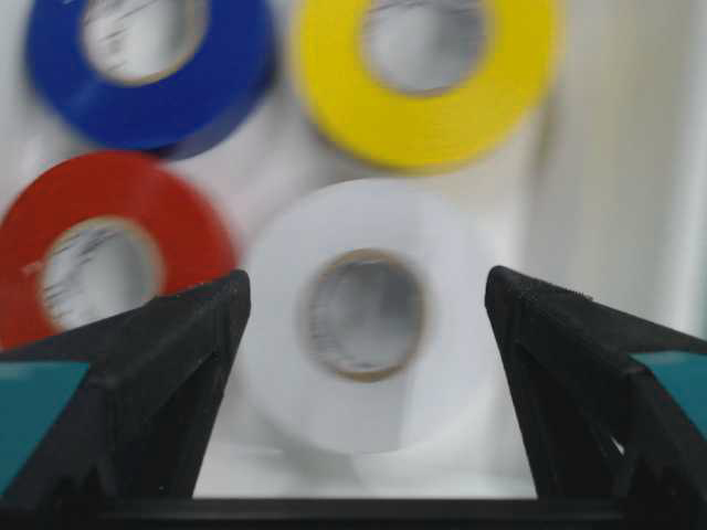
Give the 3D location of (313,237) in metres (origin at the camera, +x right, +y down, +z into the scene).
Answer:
(-0.008, -0.006, 0.193)

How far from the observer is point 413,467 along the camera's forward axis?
0.672 feet

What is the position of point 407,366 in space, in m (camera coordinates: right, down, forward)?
(0.018, 0.029, 0.191)

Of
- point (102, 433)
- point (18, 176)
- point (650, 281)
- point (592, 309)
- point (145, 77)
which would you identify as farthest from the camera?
point (18, 176)

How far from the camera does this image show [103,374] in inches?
3.83

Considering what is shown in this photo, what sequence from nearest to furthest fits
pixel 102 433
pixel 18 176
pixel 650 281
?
pixel 102 433 < pixel 650 281 < pixel 18 176

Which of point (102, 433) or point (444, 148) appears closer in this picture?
point (102, 433)

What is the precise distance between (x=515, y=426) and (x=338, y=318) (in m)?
0.060

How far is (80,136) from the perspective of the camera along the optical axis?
22.4 cm

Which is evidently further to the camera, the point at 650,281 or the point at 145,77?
the point at 145,77

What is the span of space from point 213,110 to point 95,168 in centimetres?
3.8

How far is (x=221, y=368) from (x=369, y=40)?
10.3cm

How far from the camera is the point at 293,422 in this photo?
192 mm

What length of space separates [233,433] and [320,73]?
109 mm

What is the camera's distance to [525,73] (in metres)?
0.190

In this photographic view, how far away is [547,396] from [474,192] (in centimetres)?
8.6

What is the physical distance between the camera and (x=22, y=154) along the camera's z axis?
0.223m

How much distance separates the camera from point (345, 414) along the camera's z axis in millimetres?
191

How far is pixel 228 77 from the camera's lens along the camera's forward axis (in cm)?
19.9

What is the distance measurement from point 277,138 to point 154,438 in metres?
0.112

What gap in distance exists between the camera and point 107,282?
22.1 centimetres

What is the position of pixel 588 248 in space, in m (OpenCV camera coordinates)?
(0.071, -0.003, 0.203)

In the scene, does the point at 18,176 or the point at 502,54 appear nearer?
the point at 502,54
